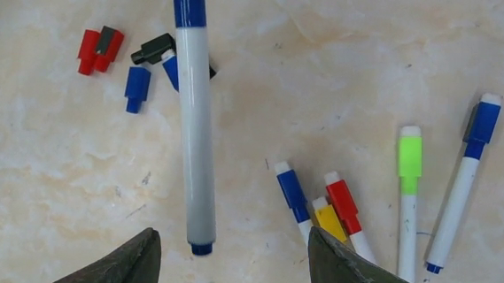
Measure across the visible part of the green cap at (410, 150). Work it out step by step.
Real size ≈ 4.1 cm
Edge pixels: (410, 126), (410, 194)
Size in pixels = 194 - 126 = 68 px
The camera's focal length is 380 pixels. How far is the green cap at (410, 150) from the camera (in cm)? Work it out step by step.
Distance from the camera = focal length * real size / size in pixels = 380 * 4.1 / 68 = 22.9 cm
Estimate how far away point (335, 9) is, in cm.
25.8
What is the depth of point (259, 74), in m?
0.27
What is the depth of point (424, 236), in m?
0.23
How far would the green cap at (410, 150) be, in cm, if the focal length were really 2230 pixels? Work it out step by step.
Distance from the camera = focal length * real size / size in pixels = 2230 * 4.1 / 68 = 134.5 cm
